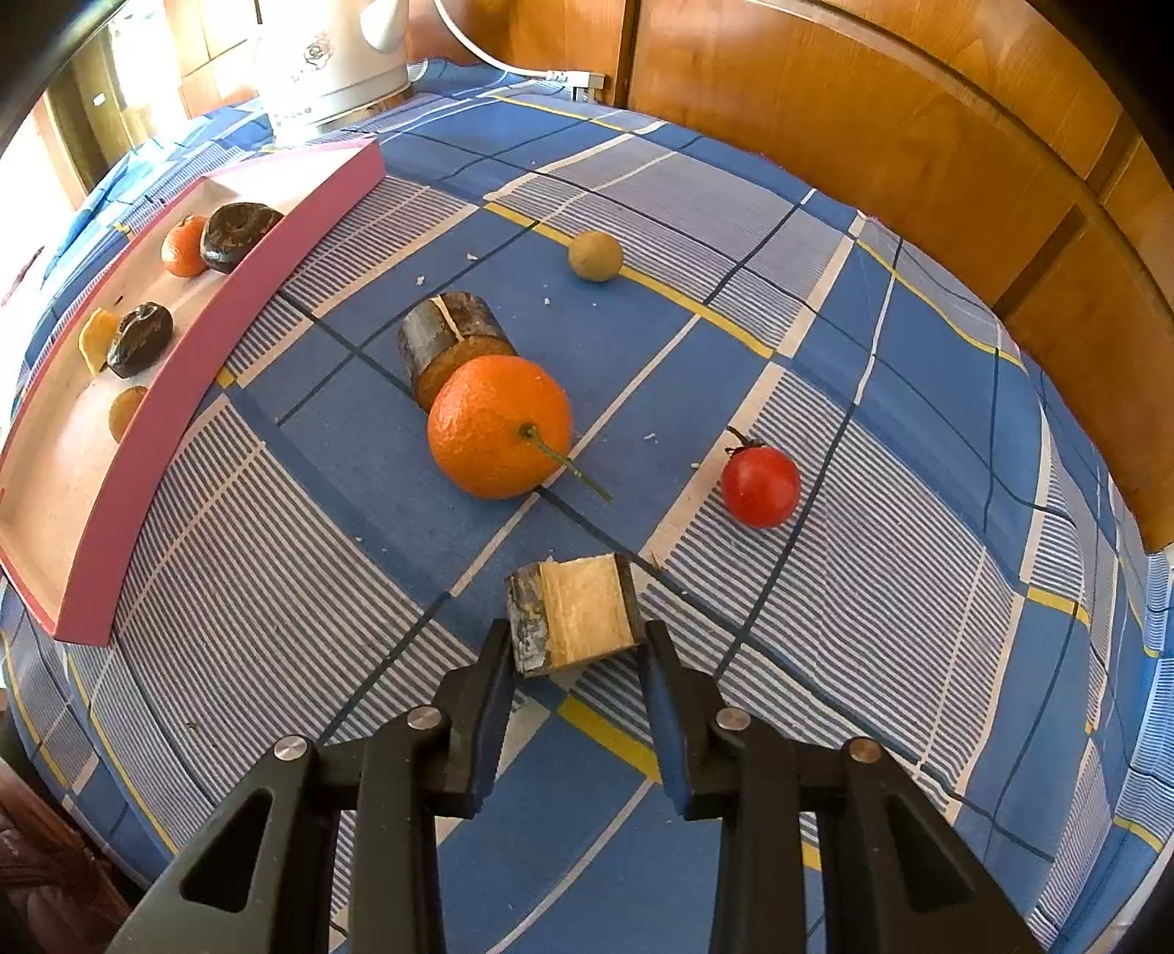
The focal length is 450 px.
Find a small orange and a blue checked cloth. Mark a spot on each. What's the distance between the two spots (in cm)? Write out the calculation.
Small orange: pixel (499, 398), depth ≈ 11.3 cm
Blue checked cloth: pixel (960, 597), depth ≈ 13.8 cm
Offset in the image plane ≈ 19.4 cm
Depth offset = 13.8 − 11.3 = 2.5 cm
Total distance = √(offset in the image plane² + depth offset²) = √(19.4² + 2.5²) = 19.6 cm
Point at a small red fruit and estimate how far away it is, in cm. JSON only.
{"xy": [760, 478], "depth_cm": 12.9}
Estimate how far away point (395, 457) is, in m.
0.142
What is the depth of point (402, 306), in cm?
16.8
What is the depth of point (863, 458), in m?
0.157
